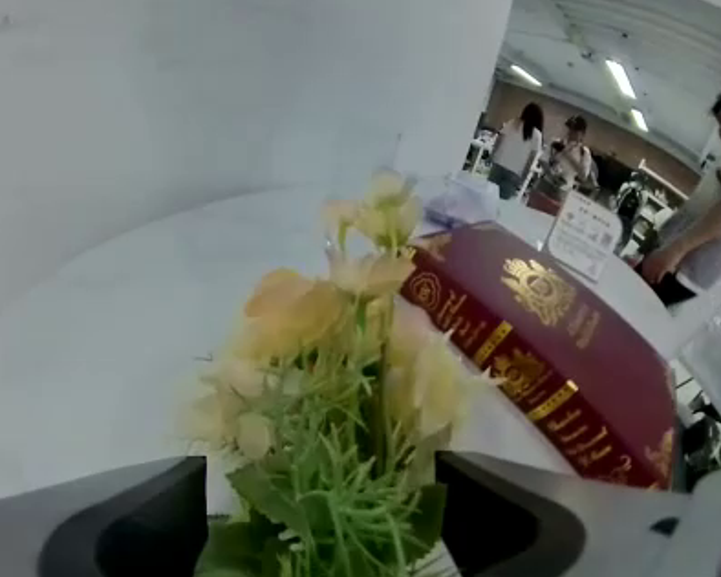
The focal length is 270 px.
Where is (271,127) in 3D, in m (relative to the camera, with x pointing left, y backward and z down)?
(0.117, -0.347, -0.227)

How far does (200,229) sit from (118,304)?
0.442ft

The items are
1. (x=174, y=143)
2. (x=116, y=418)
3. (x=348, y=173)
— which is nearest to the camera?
(x=116, y=418)

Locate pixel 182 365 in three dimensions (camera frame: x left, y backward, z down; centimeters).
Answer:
(12.1, -15.8, 5.1)

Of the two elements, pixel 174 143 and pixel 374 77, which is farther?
pixel 374 77

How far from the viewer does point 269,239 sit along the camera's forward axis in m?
0.296

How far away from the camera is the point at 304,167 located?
417 mm

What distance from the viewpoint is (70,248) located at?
257 millimetres

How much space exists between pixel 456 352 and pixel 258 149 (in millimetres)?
360

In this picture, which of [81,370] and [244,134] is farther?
[244,134]

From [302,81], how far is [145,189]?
0.839ft

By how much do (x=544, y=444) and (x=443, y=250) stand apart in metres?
0.179

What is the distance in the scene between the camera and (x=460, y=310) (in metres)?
0.218

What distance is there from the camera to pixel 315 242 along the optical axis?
308mm

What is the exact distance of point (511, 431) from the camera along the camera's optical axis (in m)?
0.176

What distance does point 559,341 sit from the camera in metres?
0.188

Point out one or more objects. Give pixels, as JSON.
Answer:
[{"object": "flowers", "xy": [337, 451]}]

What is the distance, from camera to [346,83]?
36.7 cm
